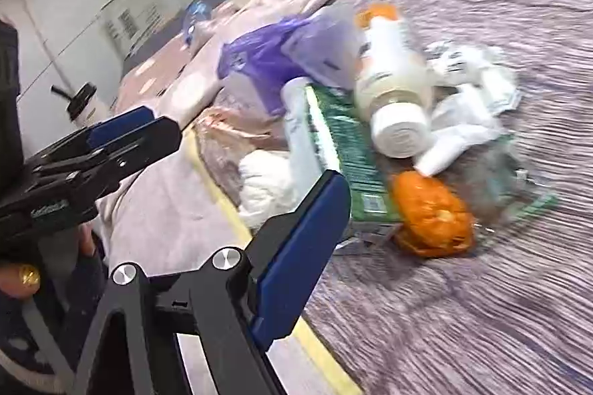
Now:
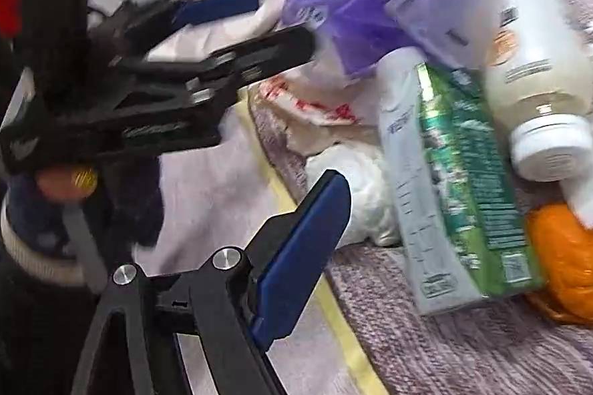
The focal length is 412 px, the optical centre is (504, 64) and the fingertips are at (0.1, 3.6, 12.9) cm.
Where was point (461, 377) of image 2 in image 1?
[352, 300]
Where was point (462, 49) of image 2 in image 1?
[336, 73]
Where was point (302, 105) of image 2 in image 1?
[236, 130]
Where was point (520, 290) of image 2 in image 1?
[389, 234]
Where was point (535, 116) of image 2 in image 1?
[382, 106]
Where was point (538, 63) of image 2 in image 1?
[382, 72]
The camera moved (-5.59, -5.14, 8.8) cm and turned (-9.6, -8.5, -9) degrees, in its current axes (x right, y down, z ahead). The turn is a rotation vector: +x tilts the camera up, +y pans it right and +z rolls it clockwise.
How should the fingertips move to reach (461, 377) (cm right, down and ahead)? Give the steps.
In image 1: (352, 300)
Lens distortion: too large to triangulate
Depth by eye ≈ 14.3 cm
Right of the camera ≈ -1.9 cm
Down from the camera ≈ 13.9 cm
Offset = (right, down, depth) - fingertips = (-1.9, 13.9, 14.3) - (0.1, 3.6, 12.9) = (-2.0, 10.3, 1.4) cm
Between the fingers? no
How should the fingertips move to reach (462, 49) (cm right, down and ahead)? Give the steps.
In image 1: (336, 73)
Lens distortion: small
Corrected for the turn = (336, 73) rotated by (9.6, 8.5, 9) degrees = (408, -16)
Parallax in y = -16 - 49 = -65 px
Pixels from centre = -16 - 64 = -80 px
Depth = (focal length * move down - pixels from centre * move ahead) / parallax = (412 * (-5.14) - (-80) * 8.8) / (-65) = (-2117.68 - (-704)) / (-65) = -1413.68 / (-65) = 21.7 cm
Right of the camera = (x - centre x) * depth / focal length = (462 - 504) * 21.7 / 412 = -2.2 cm
Down from the camera = (y - centre y) * depth / focal length = (49 - 64) * 21.7 / 412 = -0.8 cm
Offset = (right, down, depth) - fingertips = (-2.2, -0.8, 21.7) - (0.1, 3.6, 12.9) = (-2.3, -4.4, 8.8) cm
Between the fingers? no
